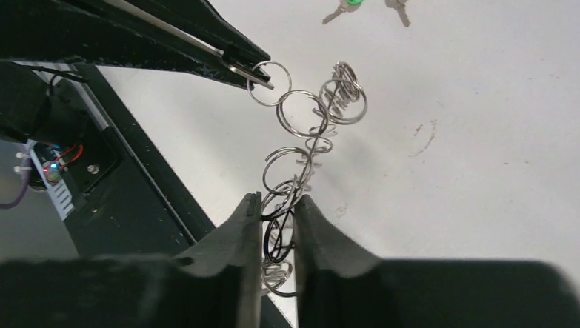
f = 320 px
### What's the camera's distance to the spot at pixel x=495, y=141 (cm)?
The spot at pixel x=495, y=141 sits about 31.7 cm away.

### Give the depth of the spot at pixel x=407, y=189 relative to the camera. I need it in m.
Roughly 0.324 m from the viewpoint.

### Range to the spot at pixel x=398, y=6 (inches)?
The depth is 15.1 in.

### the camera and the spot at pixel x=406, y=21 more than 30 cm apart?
Yes

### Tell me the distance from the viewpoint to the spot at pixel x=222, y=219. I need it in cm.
The camera is 36.6 cm from the spot at pixel x=222, y=219.

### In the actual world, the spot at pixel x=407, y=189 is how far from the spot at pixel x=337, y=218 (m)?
~0.076 m

